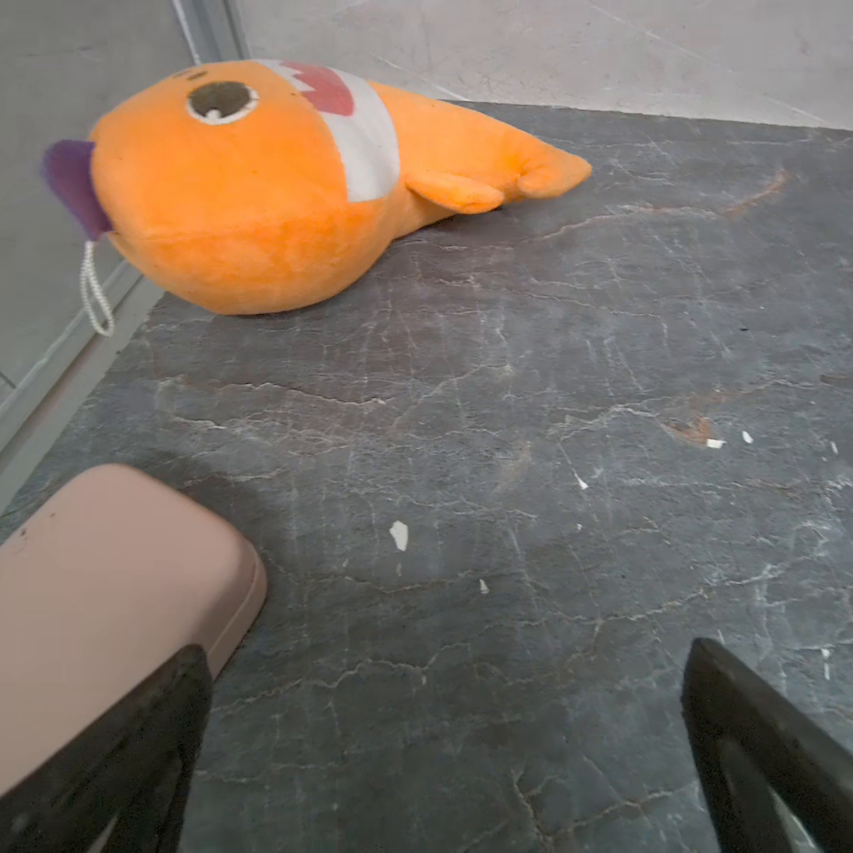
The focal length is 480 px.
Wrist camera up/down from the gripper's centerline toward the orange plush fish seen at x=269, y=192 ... up
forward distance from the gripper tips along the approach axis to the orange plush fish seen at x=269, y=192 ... 12 centimeters
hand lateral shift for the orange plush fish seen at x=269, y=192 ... 6 centimeters left
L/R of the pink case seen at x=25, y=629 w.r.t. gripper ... left
